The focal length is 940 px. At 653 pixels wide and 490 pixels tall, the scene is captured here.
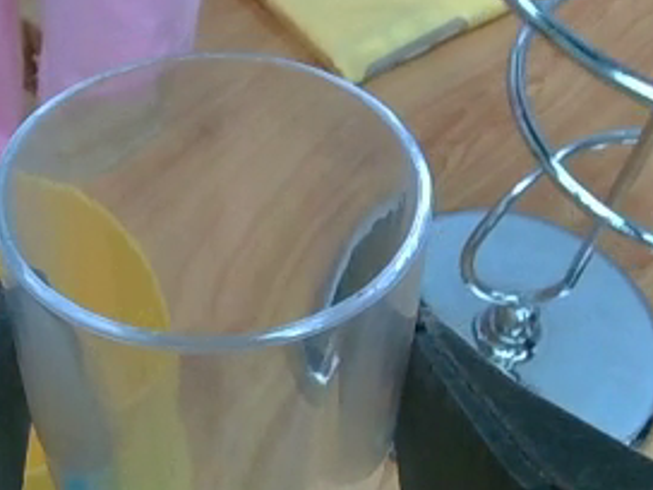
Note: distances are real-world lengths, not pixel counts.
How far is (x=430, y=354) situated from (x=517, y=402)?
0.019 meters

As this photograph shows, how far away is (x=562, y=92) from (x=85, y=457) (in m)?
0.486

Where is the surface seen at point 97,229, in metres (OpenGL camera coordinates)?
(-0.035, 0.002, -0.139)

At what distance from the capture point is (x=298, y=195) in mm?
144

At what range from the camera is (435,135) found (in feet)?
1.738

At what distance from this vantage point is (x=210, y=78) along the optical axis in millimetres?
133

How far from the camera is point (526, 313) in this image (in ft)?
1.397

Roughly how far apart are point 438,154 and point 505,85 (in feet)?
0.228

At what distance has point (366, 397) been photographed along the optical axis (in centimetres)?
11.7

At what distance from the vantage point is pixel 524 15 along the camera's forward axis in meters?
0.233

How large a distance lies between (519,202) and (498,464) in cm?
42.8

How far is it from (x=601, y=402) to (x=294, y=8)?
28.2 cm

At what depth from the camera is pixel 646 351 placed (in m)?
0.438

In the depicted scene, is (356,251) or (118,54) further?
(118,54)

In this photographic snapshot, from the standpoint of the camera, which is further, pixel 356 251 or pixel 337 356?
pixel 356 251

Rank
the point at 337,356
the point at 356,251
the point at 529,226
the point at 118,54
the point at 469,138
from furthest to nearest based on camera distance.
the point at 469,138, the point at 529,226, the point at 118,54, the point at 356,251, the point at 337,356

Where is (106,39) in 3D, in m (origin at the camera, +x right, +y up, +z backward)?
(-0.075, 0.069, -0.309)

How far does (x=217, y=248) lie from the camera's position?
153 millimetres

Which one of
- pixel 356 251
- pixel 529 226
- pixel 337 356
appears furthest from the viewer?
pixel 529 226

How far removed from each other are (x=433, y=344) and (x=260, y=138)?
1.56 inches

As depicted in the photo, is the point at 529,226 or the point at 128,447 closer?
the point at 128,447

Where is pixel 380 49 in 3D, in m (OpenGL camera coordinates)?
(0.030, 0.112, -0.540)

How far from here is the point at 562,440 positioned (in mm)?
95
